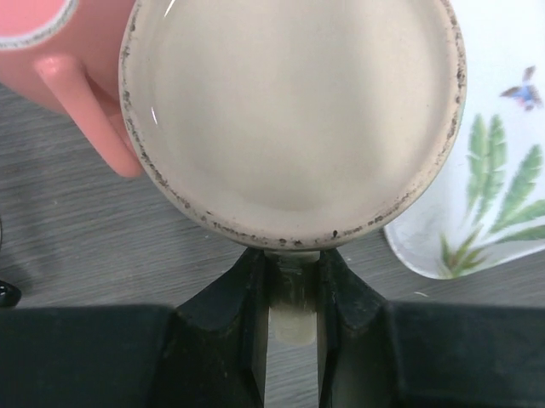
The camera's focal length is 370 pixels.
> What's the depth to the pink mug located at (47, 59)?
14.5 centimeters.
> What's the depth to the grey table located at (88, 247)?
24.4 centimeters.
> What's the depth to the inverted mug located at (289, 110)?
7.5 centimeters.
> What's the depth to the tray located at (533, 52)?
24.8 centimeters.
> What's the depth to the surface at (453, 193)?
25.2 centimeters.
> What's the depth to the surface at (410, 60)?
7.4 centimeters.
